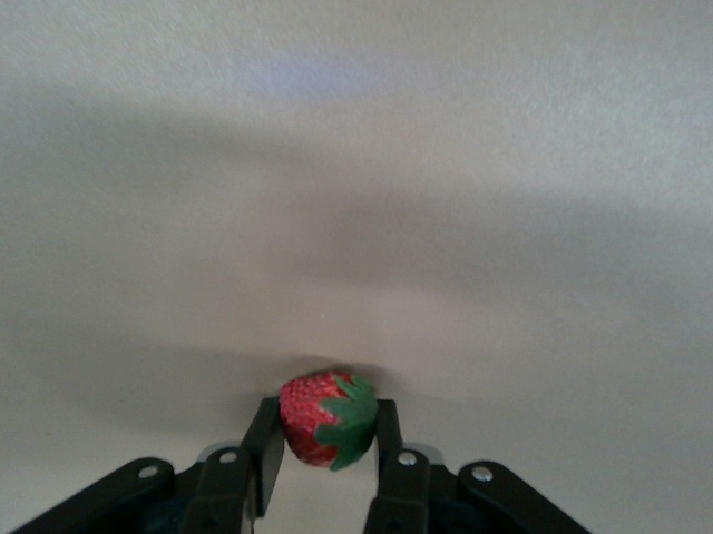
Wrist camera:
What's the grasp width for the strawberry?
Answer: about 3 centimeters
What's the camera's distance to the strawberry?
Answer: about 14 centimeters
